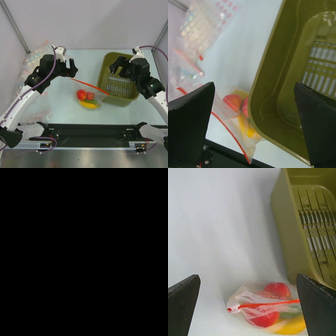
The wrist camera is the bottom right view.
fingertips to the bag at x=270, y=308 under 0.5 meters?

Yes.

